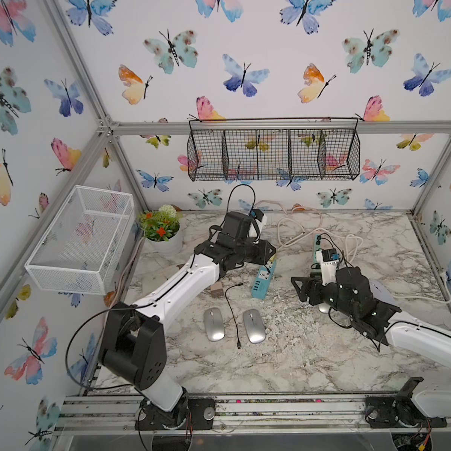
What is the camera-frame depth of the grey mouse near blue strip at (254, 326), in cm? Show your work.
Opposite edges: (250, 308), (258, 343)
Real span ≈ 11.1 cm
Apparent span = sqrt((258 - 250)^2 + (343 - 308)^2) = 36 px
Focal length ≈ 280 px
Depth = focal length * real span / apparent span = 280 * 11.1 / 36 = 86.3 cm
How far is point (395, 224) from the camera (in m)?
1.199
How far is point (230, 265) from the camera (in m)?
0.632
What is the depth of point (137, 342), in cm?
43.6
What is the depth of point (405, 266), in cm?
105.9
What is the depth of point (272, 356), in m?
0.855
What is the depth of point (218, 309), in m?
0.948
